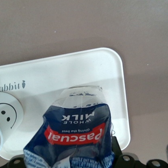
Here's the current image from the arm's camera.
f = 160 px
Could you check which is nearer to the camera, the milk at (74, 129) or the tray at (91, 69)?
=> milk
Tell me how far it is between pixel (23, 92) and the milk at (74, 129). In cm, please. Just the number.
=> 23.2
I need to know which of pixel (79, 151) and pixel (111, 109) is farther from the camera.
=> pixel (111, 109)
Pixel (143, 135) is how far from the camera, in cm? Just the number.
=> 32.3
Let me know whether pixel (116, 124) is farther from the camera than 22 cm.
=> yes
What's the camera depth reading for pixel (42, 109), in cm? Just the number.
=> 32.0
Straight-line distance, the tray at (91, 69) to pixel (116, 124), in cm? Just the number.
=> 12.4
